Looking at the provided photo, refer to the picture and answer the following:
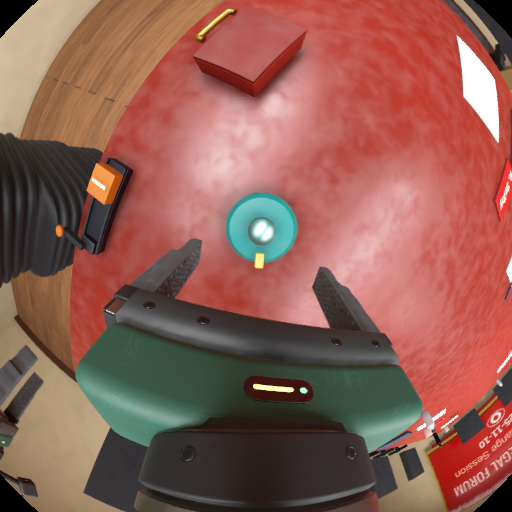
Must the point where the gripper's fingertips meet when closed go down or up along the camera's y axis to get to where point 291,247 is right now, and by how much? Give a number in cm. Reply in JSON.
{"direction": "up", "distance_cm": 2.2}

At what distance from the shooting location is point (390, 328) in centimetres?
37.2

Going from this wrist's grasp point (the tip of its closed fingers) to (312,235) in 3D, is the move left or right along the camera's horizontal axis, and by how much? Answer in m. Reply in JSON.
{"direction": "right", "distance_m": 0.084}

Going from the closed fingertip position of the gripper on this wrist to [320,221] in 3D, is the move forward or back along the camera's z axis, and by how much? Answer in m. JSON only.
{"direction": "forward", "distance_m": 0.109}

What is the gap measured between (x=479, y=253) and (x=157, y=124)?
784 mm

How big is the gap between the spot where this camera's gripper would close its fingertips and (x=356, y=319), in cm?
10.1

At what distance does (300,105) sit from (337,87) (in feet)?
0.245

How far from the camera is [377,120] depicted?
233 mm

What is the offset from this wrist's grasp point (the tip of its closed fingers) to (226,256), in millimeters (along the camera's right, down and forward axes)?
(-50, -8, 131)

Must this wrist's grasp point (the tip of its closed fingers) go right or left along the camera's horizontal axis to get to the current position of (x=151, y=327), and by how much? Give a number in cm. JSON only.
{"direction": "left", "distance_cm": 3.6}

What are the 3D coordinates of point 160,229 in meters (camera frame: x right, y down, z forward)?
(-0.155, -0.043, 0.302)

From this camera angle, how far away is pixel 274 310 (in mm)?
351

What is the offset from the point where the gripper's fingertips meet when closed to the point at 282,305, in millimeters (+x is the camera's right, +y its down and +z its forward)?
(43, 79, 161)

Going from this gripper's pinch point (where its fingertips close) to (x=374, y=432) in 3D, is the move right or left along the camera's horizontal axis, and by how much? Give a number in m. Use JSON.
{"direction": "right", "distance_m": 0.030}

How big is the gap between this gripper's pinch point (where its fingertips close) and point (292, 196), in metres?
0.145

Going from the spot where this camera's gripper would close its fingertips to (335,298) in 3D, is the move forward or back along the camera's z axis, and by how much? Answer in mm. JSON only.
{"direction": "back", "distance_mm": 48}

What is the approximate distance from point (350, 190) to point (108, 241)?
42.9 cm

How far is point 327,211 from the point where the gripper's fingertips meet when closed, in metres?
0.166

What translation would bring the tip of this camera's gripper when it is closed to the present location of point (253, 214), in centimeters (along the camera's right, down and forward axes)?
(-0.7, -6.4, 8.0)

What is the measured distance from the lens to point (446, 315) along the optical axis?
369 millimetres
